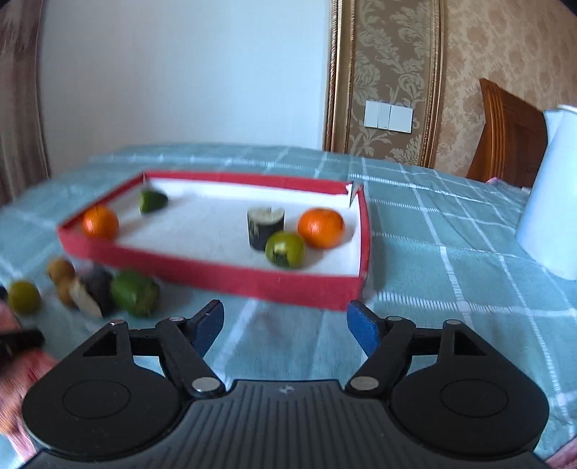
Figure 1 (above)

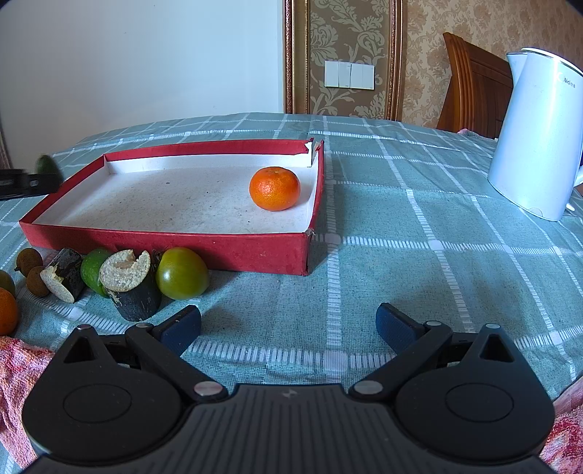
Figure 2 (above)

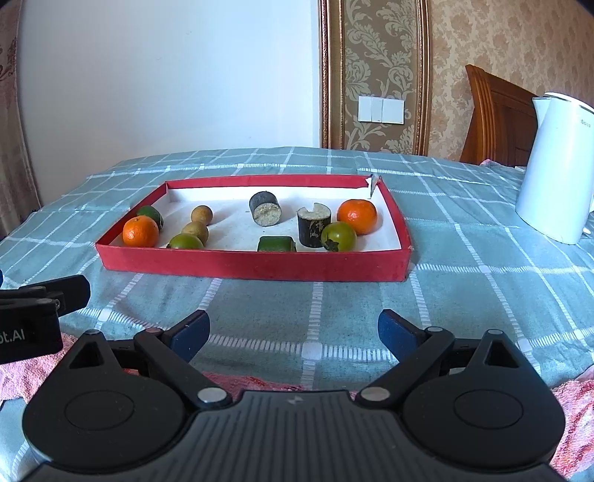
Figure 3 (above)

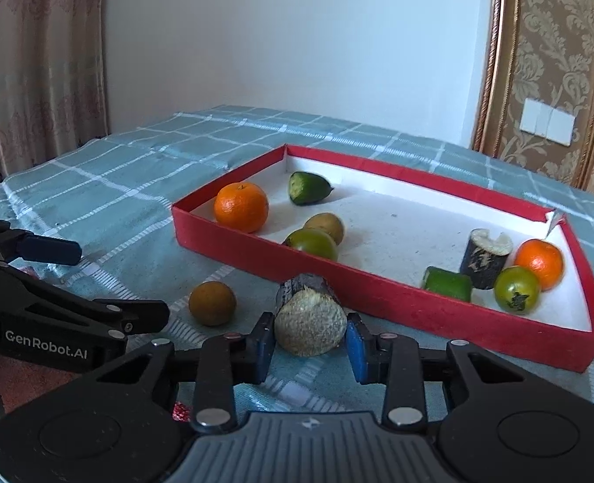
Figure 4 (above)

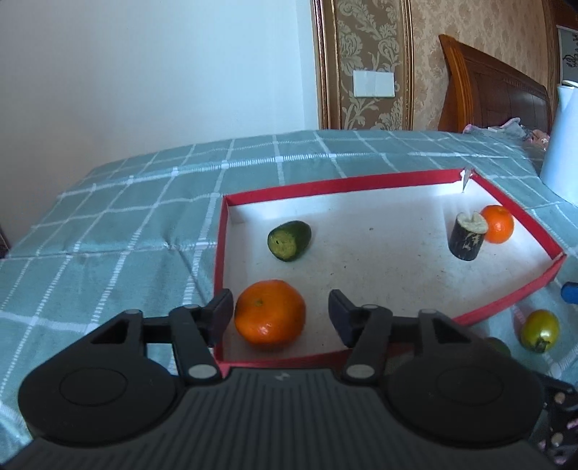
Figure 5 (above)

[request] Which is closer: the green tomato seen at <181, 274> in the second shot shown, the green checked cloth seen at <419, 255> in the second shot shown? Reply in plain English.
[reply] The green tomato.
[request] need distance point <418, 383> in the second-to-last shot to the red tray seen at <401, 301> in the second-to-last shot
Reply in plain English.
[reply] I'd say 0.11 m.
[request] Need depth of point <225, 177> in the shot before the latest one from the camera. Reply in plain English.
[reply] Close to 0.28 m.
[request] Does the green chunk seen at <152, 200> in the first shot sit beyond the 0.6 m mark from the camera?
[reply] no
